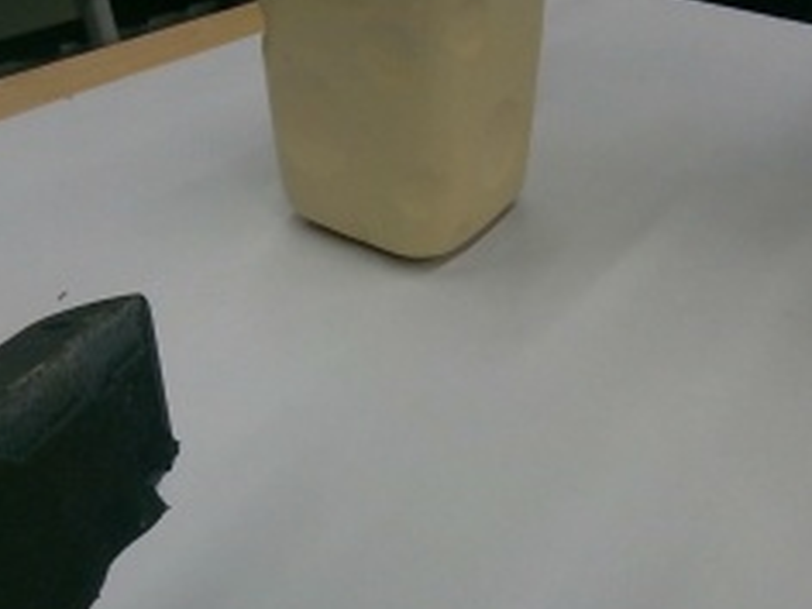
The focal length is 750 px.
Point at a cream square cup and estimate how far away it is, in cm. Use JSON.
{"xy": [404, 32], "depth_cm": 22.6}
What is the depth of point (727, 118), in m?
0.413
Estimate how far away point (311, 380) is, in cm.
23.6
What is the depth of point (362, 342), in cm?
25.1
